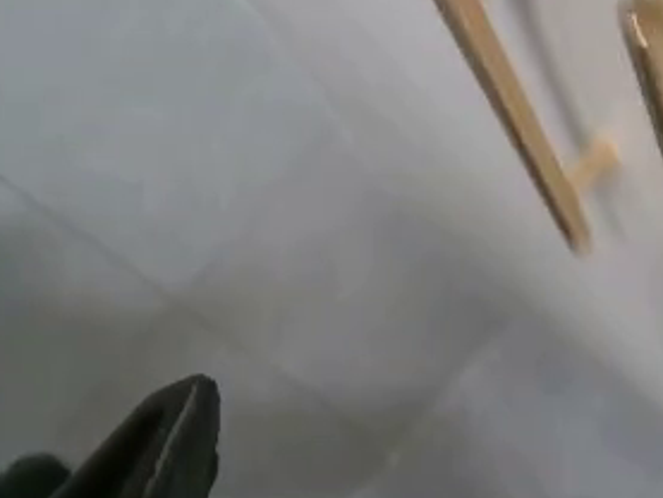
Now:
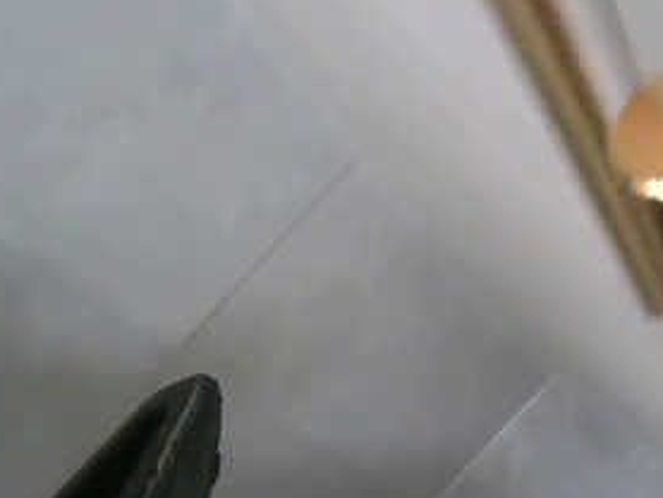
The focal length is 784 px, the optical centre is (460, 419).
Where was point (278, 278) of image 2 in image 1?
[270, 235]
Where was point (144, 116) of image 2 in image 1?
[158, 93]
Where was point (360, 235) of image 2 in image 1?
[341, 197]
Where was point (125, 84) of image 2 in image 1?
[143, 67]
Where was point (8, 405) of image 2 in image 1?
[37, 346]
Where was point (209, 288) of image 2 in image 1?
[210, 243]
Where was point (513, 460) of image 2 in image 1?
[477, 399]
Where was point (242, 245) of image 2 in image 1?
[240, 205]
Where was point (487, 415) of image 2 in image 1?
[453, 359]
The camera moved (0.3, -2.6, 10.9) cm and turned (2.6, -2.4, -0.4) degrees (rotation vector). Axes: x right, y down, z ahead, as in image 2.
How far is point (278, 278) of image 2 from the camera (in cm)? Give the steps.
In image 1: (270, 235)
Lens distortion: small
Corrected for the turn = (270, 235) rotated by (-2.6, 2.4, 0.4) degrees = (307, 272)
Parallax in x = 307 − 278 = 29 px
Pixels from centre = 307 − 460 = -153 px
Depth = (focal length × move right − pixels from centre × move ahead) / parallax = (784 × 0.3 − (-153) × 10.9) / 29 = (235.2 − (-1667.7)) / 29 = 1902.9 / 29 = 65.6 cm
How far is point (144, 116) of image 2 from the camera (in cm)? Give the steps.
In image 1: (158, 93)
Lens distortion: small
Corrected for the turn = (158, 93) rotated by (-2.6, 2.4, 0.4) degrees = (202, 137)
Parallax in x = 202 − 144 = 58 px
Pixels from centre = 202 − 460 = -258 px
Depth = (focal length × move right − pixels from centre × move ahead) / parallax = (784 × 0.3 − (-258) × 10.9) / 58 = (235.2 − (-2812.2)) / 58 = 3047.4 / 58 = 52.5 cm
